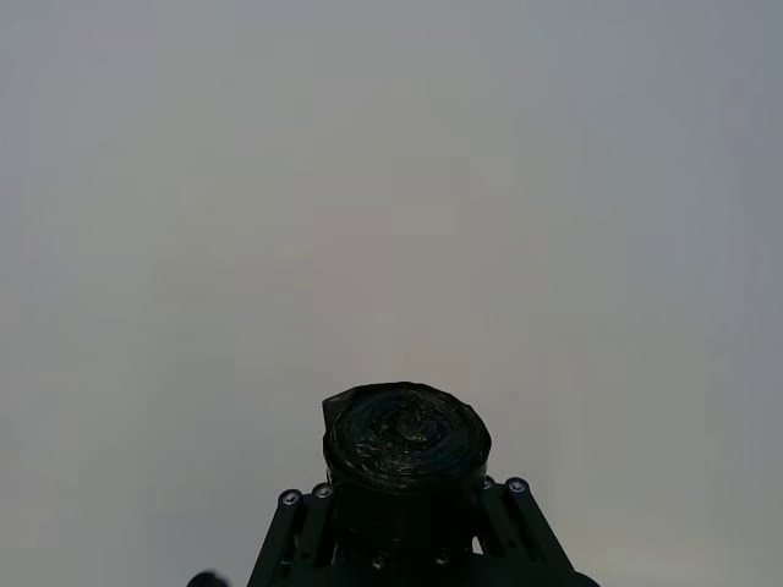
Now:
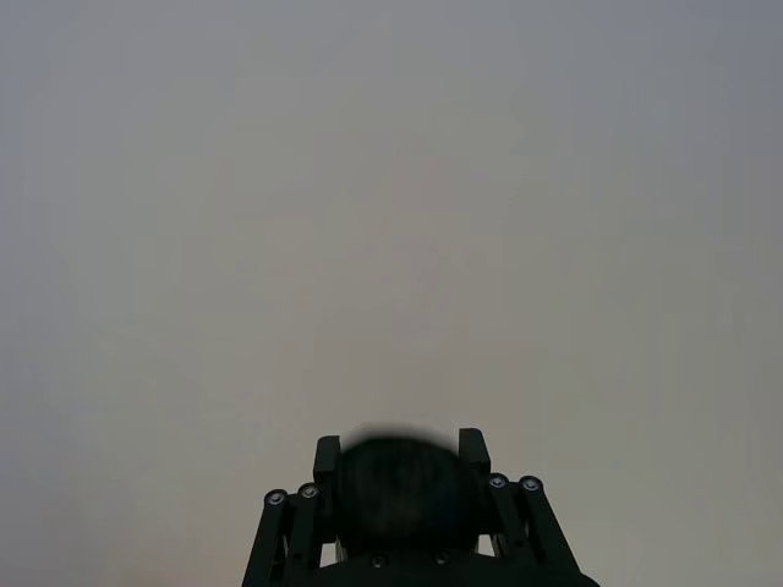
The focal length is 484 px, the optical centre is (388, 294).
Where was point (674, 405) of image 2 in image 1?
out of view
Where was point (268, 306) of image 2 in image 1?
[508, 328]
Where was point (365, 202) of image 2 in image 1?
[604, 246]
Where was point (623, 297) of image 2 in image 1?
out of view
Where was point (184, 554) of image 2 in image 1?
hidden
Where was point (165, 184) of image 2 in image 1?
[435, 224]
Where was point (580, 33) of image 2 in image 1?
out of view
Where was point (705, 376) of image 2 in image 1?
out of view
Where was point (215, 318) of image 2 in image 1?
[462, 334]
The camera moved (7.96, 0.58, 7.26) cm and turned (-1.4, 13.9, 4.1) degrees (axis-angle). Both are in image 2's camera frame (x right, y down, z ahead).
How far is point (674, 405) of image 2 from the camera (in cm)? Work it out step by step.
Same point in image 1: out of view, so can't triangulate
Estimated depth ≈ 33.1 cm
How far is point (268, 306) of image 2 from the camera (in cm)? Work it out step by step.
Same point in image 1: (508, 328)
Lens distortion: small
With the camera's turn undone = (508, 328) rotated by (1.4, -13.9, -4.1) degrees = (390, 311)
Disparity in x = 390 - 268 = 122 px
Pixels from centre = 390 - 388 = 2 px
Depth = (focal length · move right - pixels from centre · move ahead) / disparity = (484 · 7.96 - 2 · 7.26) / 122 = (3852.64 - 14.52) / 122 = 3838.12 / 122 = 31.5 cm
